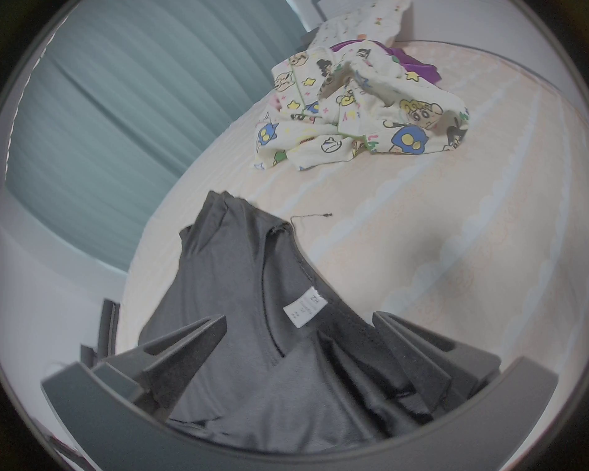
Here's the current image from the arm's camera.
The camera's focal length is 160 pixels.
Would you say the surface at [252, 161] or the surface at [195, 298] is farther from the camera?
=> surface at [252, 161]
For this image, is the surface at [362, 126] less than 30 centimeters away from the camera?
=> yes
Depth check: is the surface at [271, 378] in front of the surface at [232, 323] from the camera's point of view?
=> yes
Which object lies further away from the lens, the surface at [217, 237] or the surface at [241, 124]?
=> surface at [241, 124]
